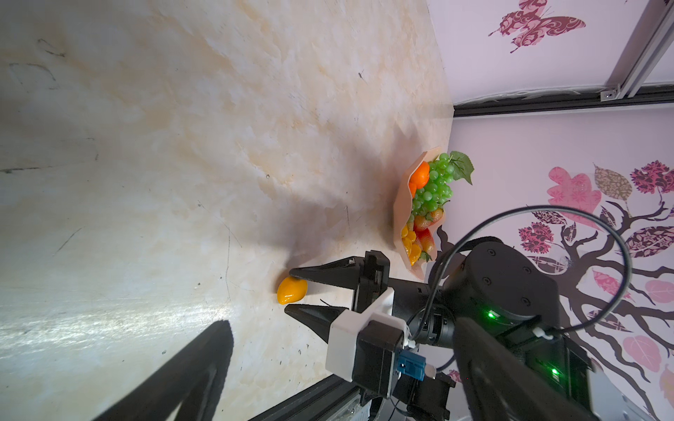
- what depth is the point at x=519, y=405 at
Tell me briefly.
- Maybe 6.0 centimeters.
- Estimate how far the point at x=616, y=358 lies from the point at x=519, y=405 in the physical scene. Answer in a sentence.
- I get 85.6 centimeters.
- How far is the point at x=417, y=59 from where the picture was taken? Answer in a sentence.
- The camera is 50.2 centimeters from the point at x=417, y=59.
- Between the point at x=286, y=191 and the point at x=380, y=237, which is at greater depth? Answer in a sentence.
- The point at x=380, y=237 lies farther out.
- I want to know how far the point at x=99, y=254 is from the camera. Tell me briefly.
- Estimated at 13.8 centimeters.
